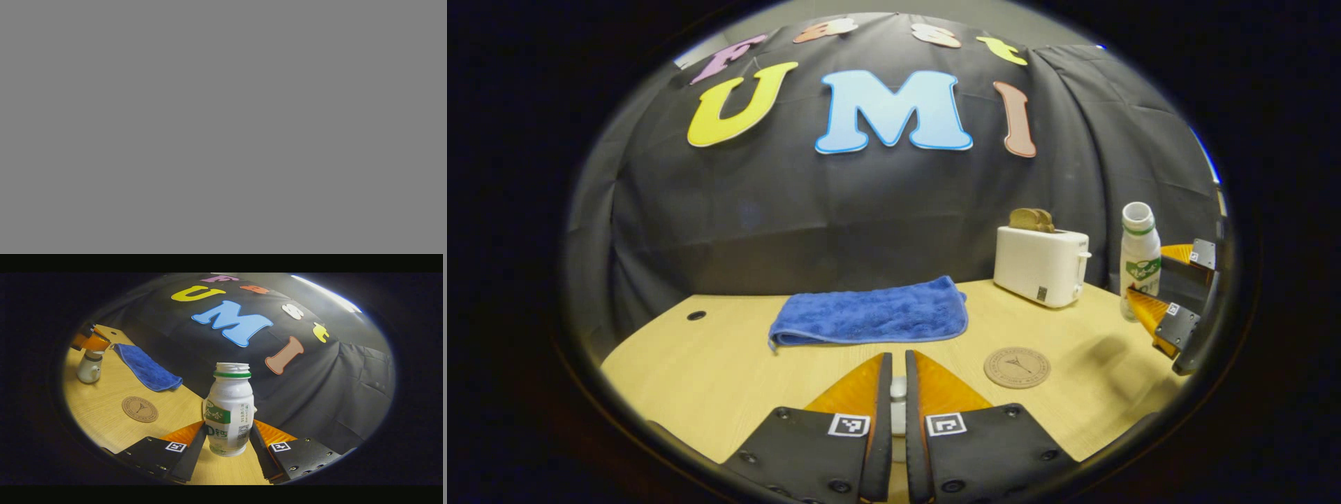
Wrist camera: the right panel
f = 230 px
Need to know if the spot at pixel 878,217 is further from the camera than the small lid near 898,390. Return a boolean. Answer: True
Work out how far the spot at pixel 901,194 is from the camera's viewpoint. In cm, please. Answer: 51.4 cm.
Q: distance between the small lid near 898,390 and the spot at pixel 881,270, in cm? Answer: 46.7 cm.
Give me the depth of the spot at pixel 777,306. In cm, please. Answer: 47.6 cm.
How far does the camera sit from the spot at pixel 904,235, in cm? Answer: 54.0 cm.
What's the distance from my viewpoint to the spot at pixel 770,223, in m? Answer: 0.483 m.
